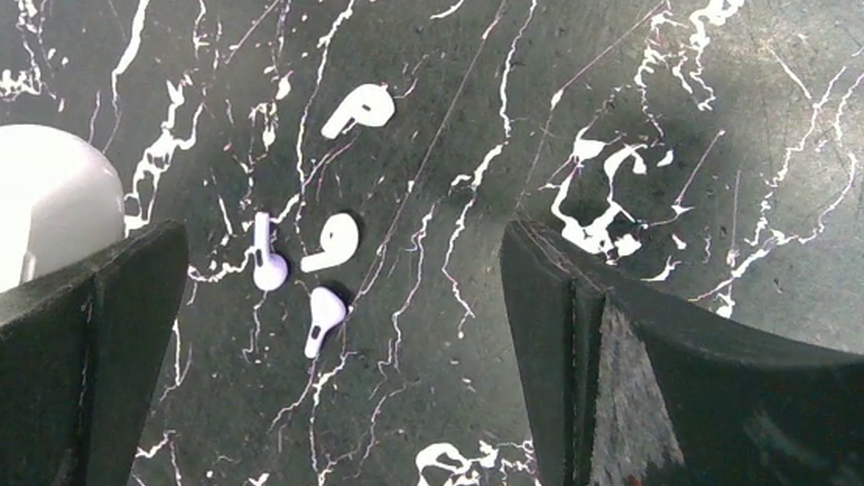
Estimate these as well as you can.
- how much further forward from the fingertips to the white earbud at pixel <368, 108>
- 7.8 centimeters.
